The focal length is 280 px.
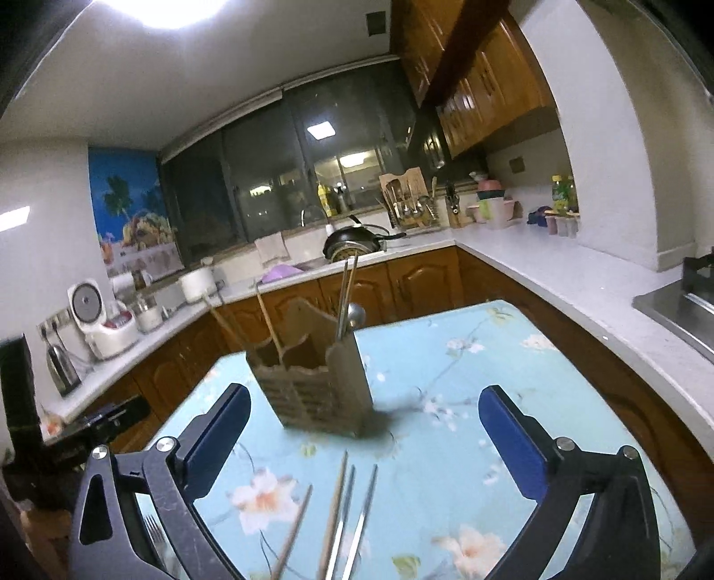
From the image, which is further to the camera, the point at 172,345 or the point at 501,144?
the point at 501,144

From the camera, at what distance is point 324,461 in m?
0.31

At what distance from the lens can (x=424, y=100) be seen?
1374 mm

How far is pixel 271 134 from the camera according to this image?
1.74 meters

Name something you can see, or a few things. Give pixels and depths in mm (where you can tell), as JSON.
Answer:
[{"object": "blue flowered cloth", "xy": [446, 370], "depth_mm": 422}, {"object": "slatted wooden utensil holder", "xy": [312, 384], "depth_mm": 325}, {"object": "metal fork", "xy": [154, 531]}]

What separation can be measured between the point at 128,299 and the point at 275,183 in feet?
4.44

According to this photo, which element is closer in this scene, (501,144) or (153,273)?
(501,144)

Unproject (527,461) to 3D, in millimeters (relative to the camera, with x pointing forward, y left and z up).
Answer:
(62, -50, -47)

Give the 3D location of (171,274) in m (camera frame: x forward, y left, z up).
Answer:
(1.857, 1.566, 0.253)

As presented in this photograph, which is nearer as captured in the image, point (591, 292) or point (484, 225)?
point (591, 292)

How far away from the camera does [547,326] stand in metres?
0.50

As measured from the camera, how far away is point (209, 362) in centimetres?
133.8

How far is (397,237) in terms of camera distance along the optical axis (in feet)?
4.29

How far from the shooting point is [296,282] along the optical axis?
1353mm

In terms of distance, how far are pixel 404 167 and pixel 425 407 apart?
5.968 feet

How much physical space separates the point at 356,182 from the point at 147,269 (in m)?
1.71

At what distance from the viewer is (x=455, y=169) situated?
1716 millimetres

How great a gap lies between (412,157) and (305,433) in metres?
1.91
